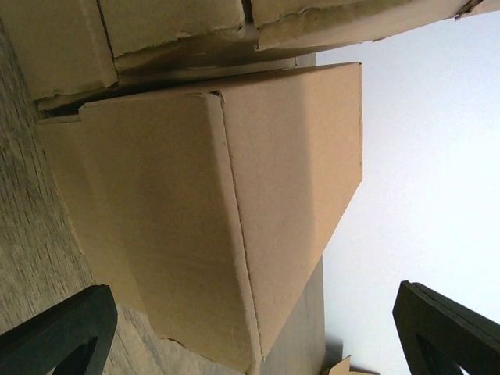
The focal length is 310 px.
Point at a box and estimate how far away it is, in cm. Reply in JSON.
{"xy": [207, 191], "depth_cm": 8.3}
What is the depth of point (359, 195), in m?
0.51
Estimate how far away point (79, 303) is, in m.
0.08
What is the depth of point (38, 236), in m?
0.14
